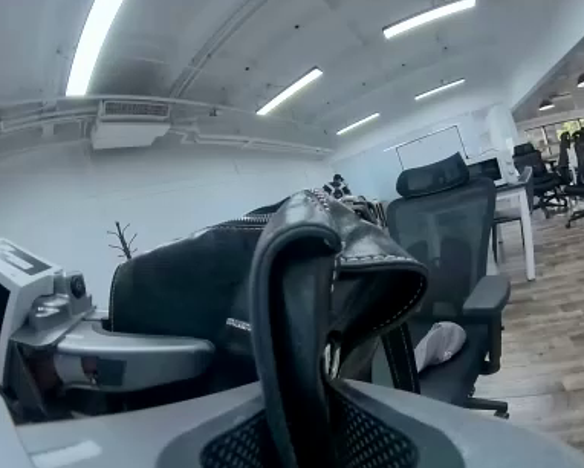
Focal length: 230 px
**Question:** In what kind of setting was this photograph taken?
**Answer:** An indoor office or workspace

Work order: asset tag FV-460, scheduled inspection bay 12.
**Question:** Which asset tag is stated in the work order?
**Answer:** FV-460

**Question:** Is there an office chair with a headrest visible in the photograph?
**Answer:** Yes, there is an office chair with a headrest.

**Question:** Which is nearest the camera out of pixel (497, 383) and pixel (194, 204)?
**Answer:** Pixel (497, 383)

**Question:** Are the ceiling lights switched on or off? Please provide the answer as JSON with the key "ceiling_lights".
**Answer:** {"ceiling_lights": "on"}

